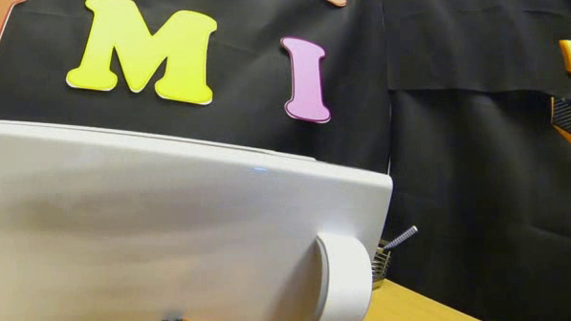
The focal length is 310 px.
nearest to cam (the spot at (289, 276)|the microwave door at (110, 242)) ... the microwave door at (110, 242)
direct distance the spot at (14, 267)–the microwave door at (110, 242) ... 55 millimeters
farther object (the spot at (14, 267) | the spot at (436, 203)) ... the spot at (436, 203)
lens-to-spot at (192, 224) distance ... 120 millimeters
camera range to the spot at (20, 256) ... 93 millimeters
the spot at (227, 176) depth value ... 124 millimeters
